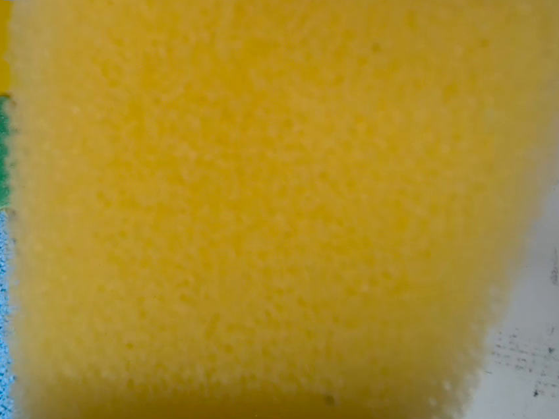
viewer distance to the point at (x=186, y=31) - 0.050 m
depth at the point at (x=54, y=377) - 0.064 m
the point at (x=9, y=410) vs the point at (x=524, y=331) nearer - the point at (x=9, y=410)
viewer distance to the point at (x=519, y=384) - 0.299 m
